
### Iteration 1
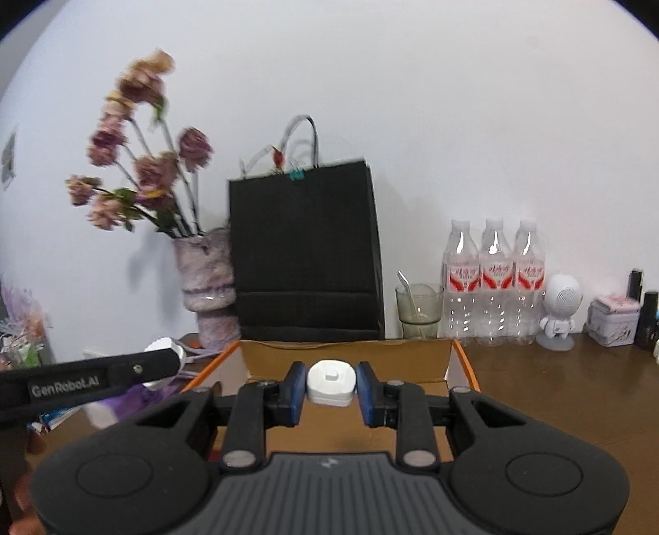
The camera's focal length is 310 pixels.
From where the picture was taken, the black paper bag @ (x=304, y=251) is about 479 mm away.
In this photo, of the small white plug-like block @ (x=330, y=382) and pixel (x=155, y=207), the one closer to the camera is the small white plug-like block @ (x=330, y=382).
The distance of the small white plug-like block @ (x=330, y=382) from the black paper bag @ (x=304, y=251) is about 382 mm.
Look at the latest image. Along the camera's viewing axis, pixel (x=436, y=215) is 508 mm out.
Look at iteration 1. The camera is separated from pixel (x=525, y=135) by 412 mm.

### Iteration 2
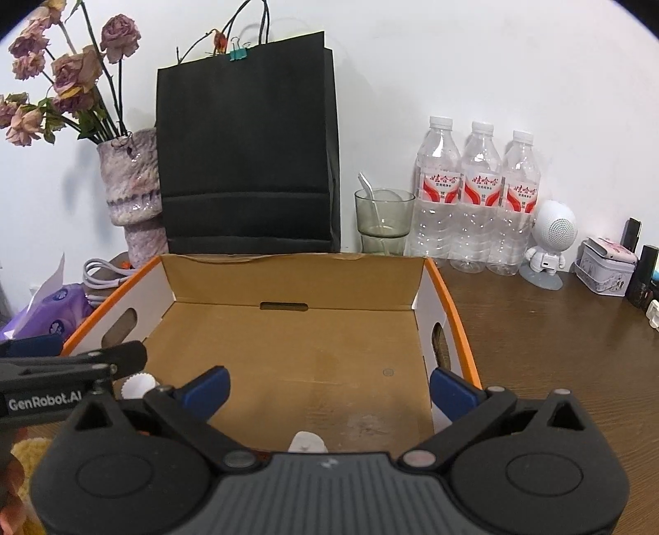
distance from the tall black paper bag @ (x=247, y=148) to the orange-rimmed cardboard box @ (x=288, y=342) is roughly 239 mm

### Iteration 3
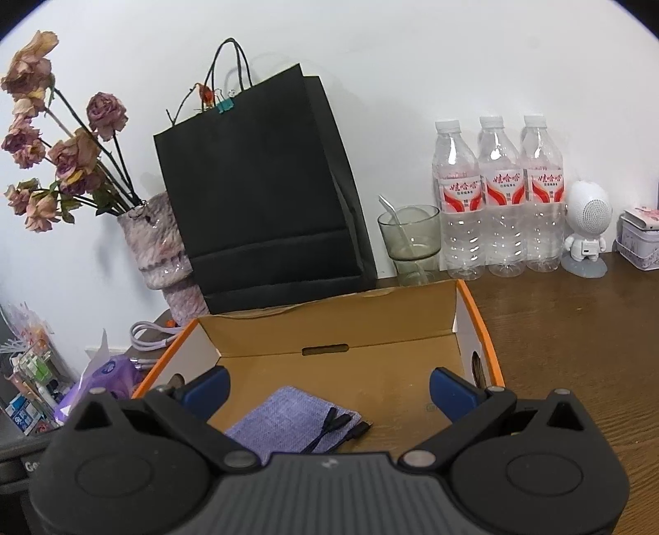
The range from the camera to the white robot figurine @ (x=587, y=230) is 307 mm.

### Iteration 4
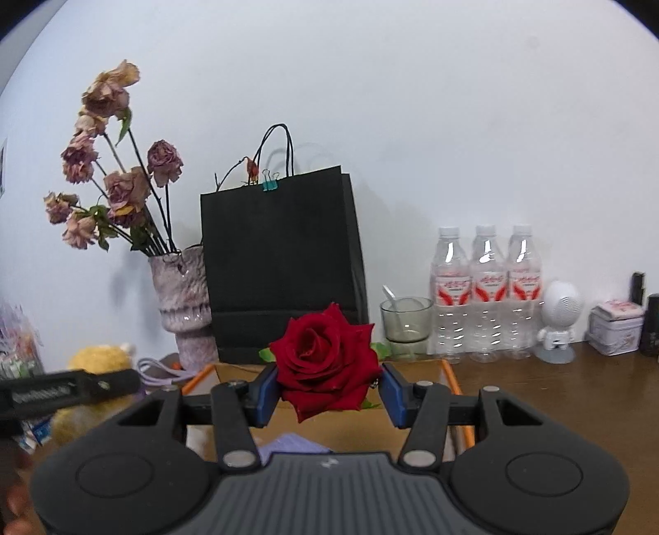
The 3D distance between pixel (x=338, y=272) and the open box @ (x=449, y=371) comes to 195 mm.
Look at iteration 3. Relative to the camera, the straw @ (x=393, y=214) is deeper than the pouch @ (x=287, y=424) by 163 mm.
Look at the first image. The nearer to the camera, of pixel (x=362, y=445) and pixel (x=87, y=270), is pixel (x=362, y=445).
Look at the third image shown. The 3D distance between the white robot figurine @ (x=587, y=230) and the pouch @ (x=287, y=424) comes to 451 mm.
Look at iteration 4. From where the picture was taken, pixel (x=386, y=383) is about 116 mm away.
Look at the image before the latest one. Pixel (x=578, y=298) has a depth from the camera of 300 mm.
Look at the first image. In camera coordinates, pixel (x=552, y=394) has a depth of 332 mm.
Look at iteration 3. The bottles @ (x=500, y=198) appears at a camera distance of 334 mm.
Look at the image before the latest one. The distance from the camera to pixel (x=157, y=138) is 341 mm.
